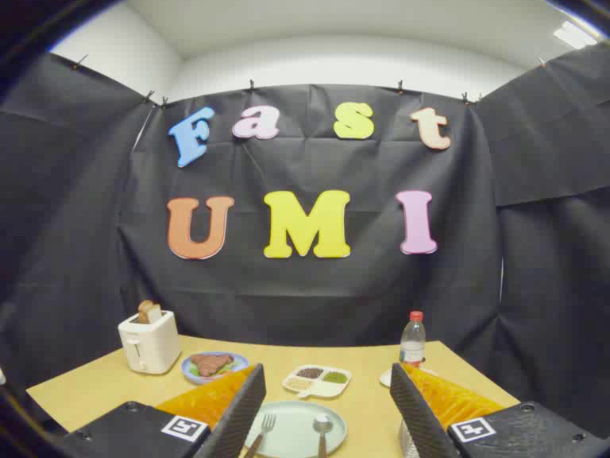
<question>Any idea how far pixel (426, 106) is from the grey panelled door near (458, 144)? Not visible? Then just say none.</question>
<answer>none</answer>
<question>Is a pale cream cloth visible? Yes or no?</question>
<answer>No.</answer>
<question>Taking 30 inches as the threshold, is the fork beyond it from the camera? Yes or no? Not visible? Then just say none.</question>
<answer>No.</answer>
<question>how far away is the white toaster from the camera in this shot
Not visible? Then just say none.</question>
<answer>Roughly 20.2 inches.</answer>
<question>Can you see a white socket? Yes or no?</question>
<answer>No.</answer>
<question>I need the actual distance from pixel (251, 213) to pixel (212, 318), not the on-screen one.</question>
<answer>Roughly 21.4 inches.</answer>
<question>Does this frame include the white divided dish? Yes or no?</question>
<answer>Yes.</answer>
<question>Locate a pale green plate and estimate the distance from the camera (inches). Not visible? Then just say none.</question>
<answer>(294, 440), 11.9 inches</answer>
